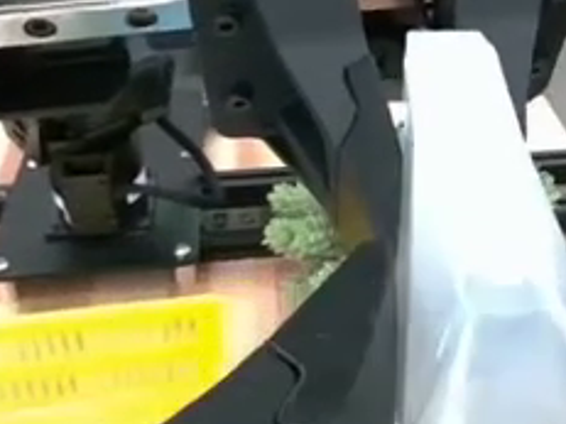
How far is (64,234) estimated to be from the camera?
1.721ft

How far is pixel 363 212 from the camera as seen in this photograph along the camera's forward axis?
0.136 metres

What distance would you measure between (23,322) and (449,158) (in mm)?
361

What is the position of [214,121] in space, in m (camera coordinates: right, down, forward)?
(-0.014, -0.020, 0.175)

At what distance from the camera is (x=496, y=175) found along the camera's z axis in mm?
99

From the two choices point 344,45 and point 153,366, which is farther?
point 153,366

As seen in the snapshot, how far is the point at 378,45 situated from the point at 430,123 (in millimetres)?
73

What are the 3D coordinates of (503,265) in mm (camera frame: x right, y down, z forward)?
(24, 6, 84)

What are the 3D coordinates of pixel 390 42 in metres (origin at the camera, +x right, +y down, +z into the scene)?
(0.025, -0.039, 0.178)

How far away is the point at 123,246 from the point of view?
1.694 feet

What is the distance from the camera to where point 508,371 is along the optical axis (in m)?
0.077

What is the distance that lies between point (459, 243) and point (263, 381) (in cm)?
3.1

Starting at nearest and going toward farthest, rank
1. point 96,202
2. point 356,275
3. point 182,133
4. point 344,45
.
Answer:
point 356,275, point 344,45, point 96,202, point 182,133

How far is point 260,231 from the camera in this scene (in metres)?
0.536

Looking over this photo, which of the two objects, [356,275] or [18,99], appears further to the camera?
[18,99]

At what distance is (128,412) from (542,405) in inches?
15.40

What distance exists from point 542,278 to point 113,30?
0.376ft

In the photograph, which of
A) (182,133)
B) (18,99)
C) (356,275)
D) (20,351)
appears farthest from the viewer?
(182,133)

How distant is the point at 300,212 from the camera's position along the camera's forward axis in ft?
1.337

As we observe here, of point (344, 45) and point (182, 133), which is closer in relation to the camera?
point (344, 45)

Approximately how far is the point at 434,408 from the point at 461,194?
0.028 metres

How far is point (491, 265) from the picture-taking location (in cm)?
8.5

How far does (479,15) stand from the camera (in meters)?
0.147
